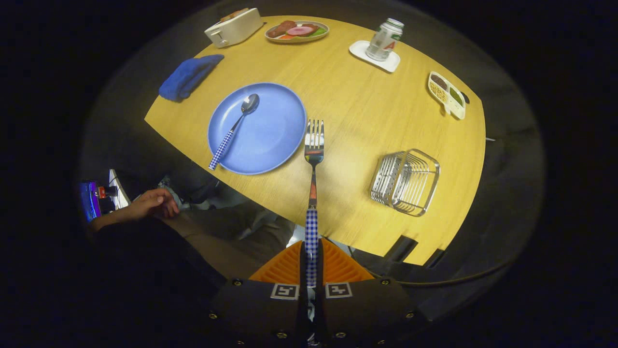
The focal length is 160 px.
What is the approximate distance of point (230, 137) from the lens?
0.852 ft

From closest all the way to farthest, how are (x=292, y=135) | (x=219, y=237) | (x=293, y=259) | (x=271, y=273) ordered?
(x=271, y=273), (x=293, y=259), (x=292, y=135), (x=219, y=237)

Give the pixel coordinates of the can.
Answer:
(384, 39)

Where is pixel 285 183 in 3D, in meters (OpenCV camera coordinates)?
(-0.052, 0.007, 0.295)

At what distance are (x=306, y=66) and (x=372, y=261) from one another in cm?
149.7

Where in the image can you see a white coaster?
(360,50)

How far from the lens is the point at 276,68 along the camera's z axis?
0.282 m

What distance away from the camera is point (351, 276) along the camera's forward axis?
0.262 ft

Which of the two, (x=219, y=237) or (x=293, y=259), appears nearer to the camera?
(x=293, y=259)

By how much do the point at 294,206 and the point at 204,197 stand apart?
0.628 meters

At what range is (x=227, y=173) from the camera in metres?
0.295

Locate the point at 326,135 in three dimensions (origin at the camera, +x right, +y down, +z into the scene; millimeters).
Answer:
(26, -99, 291)

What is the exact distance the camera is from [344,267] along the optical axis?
92 millimetres

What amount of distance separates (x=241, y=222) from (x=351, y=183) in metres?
0.426

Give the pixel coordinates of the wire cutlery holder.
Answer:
[406, 181]

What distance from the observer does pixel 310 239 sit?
0.130 meters

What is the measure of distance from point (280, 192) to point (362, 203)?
162 millimetres

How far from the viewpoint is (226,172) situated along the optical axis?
295 mm

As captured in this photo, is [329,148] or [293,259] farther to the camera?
[329,148]

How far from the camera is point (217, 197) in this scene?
3.008 ft
